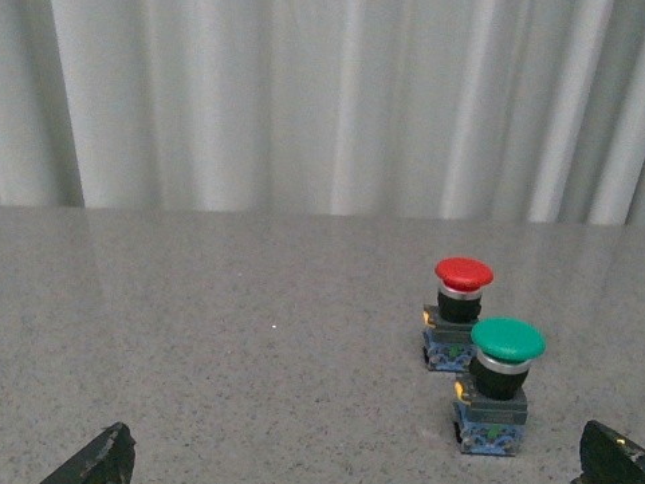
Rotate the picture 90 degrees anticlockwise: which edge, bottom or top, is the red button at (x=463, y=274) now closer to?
Top
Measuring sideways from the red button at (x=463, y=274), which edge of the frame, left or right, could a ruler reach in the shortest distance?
Right
